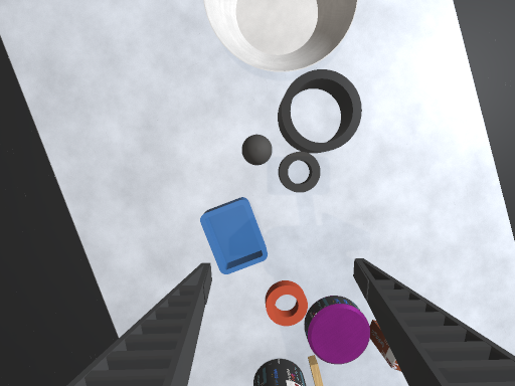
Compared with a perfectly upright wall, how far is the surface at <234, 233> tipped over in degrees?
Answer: Around 90°.
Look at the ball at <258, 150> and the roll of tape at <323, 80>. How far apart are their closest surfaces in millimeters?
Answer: Around 21mm.
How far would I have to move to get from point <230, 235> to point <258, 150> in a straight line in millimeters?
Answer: Around 125mm.
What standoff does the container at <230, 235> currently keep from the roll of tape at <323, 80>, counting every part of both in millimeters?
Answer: Around 94mm.
